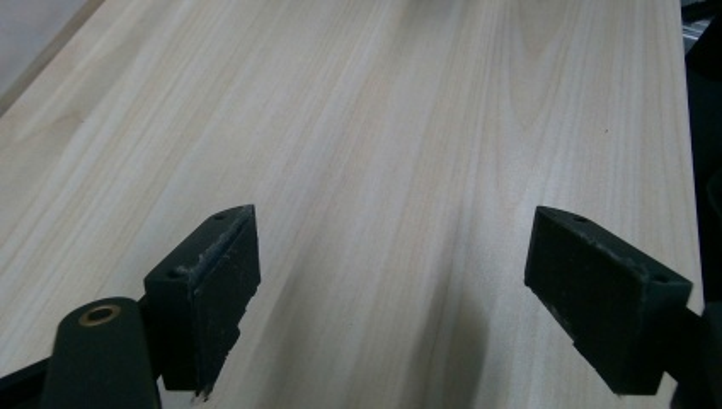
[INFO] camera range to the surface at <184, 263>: 2.6 inches
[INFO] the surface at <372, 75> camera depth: 6.2 inches
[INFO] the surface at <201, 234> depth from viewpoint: 3.1 inches
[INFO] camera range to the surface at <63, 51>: 6.1 inches
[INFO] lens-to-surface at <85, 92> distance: 5.8 inches
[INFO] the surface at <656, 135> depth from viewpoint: 6.0 inches
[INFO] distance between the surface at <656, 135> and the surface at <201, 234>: 7.0 inches
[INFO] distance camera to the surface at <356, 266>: 4.9 inches
